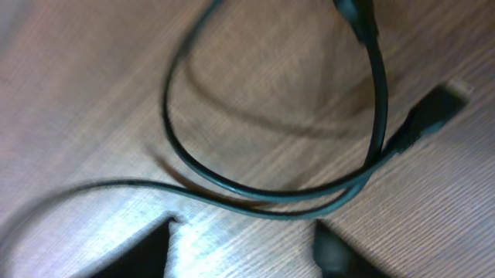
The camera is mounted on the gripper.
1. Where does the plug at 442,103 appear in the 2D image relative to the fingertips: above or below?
Above
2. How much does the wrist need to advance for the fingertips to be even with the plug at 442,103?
0.063 meters
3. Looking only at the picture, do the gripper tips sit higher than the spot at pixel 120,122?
No
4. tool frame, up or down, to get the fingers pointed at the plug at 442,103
Up
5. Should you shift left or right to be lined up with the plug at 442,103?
Right
